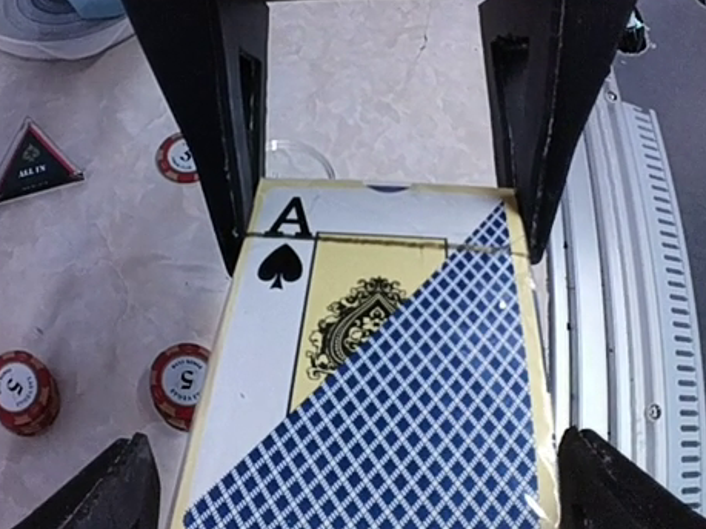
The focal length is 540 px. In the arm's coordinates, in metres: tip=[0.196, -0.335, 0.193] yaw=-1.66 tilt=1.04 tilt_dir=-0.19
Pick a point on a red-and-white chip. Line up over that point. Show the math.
Red-and-white chip: at (173, 159)
Where the gripper would land: (354, 468)
Offset right in the image ~ -0.084 m
Offset up in the image ~ 0.198 m
Image right, in the arm's axes = (cos(yaw), sin(yaw)) = (cos(-1.66), sin(-1.66)) = (-0.089, -0.996)
Image up, in the arm's axes = (-sin(yaw), cos(yaw)) = (0.996, -0.089)
Move = offset right * image right + offset up * image up = -0.084 * (-0.089, -0.996) + 0.198 * (0.996, -0.089) = (0.205, 0.066) m
Target = tip + move = (0.196, -0.335) + (0.205, 0.066) = (0.401, -0.269) m
Length of the move = sqrt(0.205**2 + 0.066**2) = 0.215 m
Lined up to begin with (within 0.02 m)? 0.215 >= 0.02, so no
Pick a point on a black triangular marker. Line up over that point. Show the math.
Black triangular marker: at (36, 166)
Where the gripper would land: (354, 468)
Offset right in the image ~ -0.175 m
Offset up in the image ~ 0.183 m
Image right, in the arm's axes = (cos(yaw), sin(yaw)) = (cos(-1.66), sin(-1.66)) = (-0.089, -0.996)
Image up, in the arm's axes = (-sin(yaw), cos(yaw)) = (0.996, -0.089)
Move = offset right * image right + offset up * image up = -0.175 * (-0.089, -0.996) + 0.183 * (0.996, -0.089) = (0.198, 0.158) m
Target = tip + move = (0.196, -0.335) + (0.198, 0.158) = (0.394, -0.177) m
Length of the move = sqrt(0.198**2 + 0.158**2) = 0.253 m
Lined up to begin with (within 0.02 m)? 0.253 >= 0.02, so no
